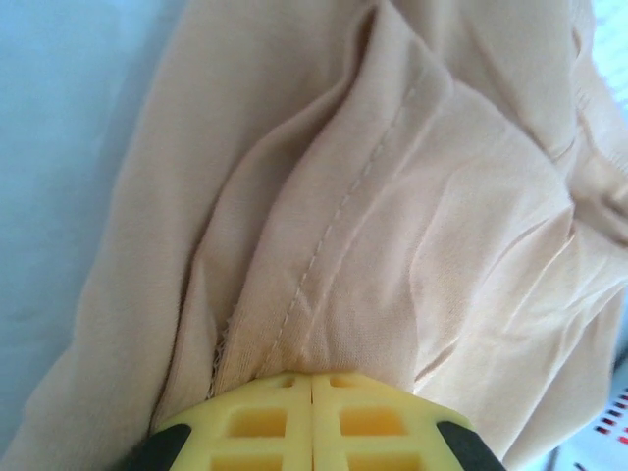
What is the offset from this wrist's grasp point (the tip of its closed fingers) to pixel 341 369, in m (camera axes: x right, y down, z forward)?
(0.007, -0.005, -0.005)

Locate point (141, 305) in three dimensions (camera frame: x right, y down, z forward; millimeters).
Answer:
(-29, 12, 67)

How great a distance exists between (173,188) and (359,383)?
5.2cm

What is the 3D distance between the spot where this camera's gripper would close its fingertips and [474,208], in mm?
68

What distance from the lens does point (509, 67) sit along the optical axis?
10.7 cm

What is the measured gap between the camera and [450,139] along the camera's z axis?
0.317ft

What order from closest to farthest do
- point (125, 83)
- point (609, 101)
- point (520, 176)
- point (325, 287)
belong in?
point (125, 83) → point (325, 287) → point (520, 176) → point (609, 101)

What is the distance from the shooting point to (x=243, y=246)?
77 millimetres

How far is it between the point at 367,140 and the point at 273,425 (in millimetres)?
60

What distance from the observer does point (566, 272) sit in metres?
0.16

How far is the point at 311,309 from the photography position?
0.08 metres

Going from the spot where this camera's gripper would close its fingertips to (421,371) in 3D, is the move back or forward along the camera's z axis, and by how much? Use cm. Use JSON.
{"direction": "forward", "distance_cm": 3.1}

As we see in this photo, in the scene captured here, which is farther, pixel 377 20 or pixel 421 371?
pixel 421 371

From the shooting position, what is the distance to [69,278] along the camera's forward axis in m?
0.07

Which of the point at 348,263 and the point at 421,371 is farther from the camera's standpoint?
the point at 421,371

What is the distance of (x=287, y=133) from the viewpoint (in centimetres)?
7.6

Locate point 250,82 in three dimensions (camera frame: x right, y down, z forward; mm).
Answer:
(-11, -29, 72)

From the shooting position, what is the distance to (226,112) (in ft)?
0.23

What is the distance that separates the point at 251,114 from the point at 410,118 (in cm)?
3.7

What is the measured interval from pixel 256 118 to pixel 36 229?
4.2 cm

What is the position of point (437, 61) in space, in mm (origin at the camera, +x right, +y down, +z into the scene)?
(30, -41, 90)

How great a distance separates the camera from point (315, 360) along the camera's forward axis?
0.279ft

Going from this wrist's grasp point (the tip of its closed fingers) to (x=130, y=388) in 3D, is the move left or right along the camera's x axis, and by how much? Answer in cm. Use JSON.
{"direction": "left", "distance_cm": 3.2}

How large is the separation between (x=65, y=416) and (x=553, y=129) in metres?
0.15

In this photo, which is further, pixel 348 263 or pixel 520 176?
pixel 520 176

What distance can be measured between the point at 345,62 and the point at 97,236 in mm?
58

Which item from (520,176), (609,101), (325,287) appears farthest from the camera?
(609,101)
